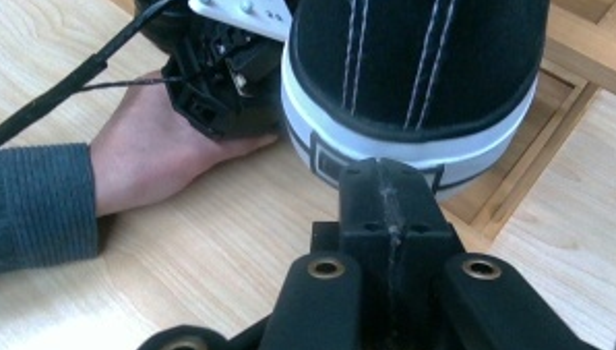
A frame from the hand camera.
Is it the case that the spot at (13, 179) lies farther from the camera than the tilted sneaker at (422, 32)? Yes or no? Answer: yes
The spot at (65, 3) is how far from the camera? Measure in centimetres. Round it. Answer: About 48 centimetres.
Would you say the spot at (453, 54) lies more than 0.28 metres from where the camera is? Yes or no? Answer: no
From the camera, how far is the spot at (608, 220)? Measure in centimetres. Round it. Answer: Estimated at 33 centimetres.
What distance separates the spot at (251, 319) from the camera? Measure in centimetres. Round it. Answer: The spot at (251, 319) sits about 30 centimetres away.
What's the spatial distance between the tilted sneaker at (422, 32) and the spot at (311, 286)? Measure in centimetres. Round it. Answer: 8 centimetres
